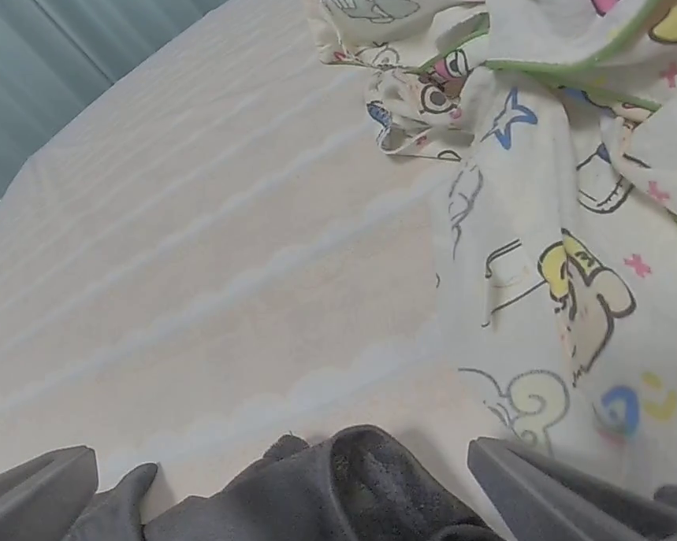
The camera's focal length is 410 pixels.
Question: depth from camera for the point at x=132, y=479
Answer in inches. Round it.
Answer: Estimated at 6 inches.

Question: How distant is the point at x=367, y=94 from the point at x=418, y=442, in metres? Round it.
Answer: Close to 0.17 metres.

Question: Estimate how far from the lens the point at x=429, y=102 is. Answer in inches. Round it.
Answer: 7 inches or so.

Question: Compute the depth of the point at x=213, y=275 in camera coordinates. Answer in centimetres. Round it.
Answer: 23 centimetres from the camera.

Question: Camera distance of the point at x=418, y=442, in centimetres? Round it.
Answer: Roughly 13 centimetres.

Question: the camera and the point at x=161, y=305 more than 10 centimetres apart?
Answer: yes

